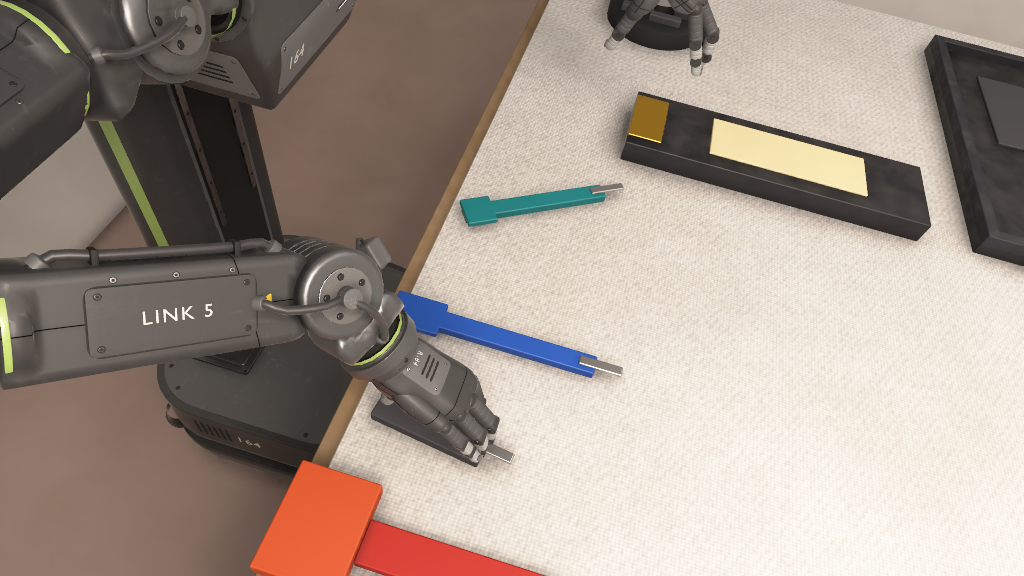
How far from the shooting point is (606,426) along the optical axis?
685 millimetres

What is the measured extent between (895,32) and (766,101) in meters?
0.438

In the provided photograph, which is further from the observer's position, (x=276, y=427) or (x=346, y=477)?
(x=276, y=427)

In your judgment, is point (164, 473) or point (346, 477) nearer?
point (346, 477)

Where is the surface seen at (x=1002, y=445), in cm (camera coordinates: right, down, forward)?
(55.9, 18.0, 73.2)

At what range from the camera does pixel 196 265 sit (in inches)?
15.31

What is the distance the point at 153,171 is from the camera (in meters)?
0.812

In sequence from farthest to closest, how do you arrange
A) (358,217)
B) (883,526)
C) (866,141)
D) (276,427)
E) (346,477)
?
(358,217) → (276,427) → (866,141) → (883,526) → (346,477)

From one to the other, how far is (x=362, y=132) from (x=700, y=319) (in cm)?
148.4

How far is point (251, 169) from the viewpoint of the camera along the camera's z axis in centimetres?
100.2

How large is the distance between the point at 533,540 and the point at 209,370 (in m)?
0.824

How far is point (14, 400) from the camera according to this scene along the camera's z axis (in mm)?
1358

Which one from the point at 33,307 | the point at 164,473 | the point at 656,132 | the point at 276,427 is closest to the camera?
the point at 33,307

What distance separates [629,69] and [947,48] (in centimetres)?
62.6

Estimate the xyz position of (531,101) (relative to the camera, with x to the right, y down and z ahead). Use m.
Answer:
(0.031, -0.292, 1.006)

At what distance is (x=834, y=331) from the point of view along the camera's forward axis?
2.632ft

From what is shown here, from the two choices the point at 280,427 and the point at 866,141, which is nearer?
the point at 866,141

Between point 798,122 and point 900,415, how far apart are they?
52.9 cm

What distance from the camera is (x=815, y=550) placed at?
63.2 centimetres

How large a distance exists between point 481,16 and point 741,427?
216.2cm

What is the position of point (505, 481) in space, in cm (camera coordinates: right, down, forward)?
(-0.6, 19.1, 63.6)

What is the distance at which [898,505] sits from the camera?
672 millimetres

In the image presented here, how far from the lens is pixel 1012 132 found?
3.522 ft
